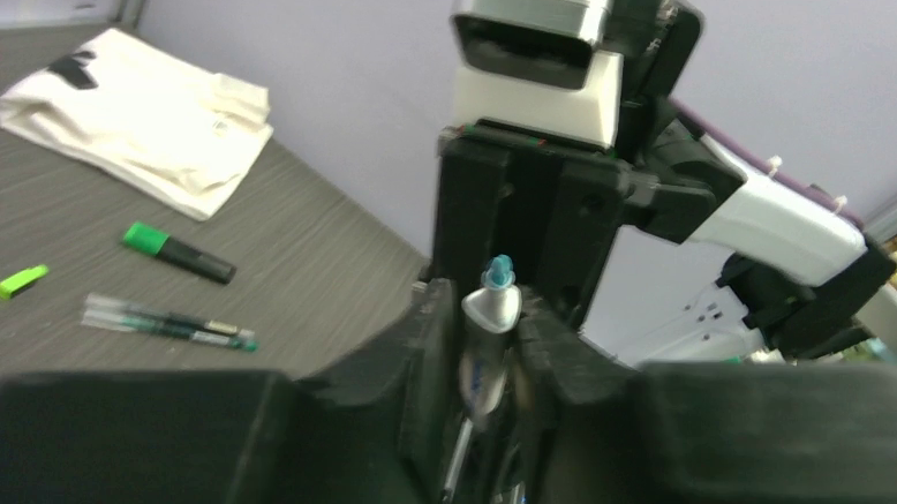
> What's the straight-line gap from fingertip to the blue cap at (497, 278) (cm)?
3 cm
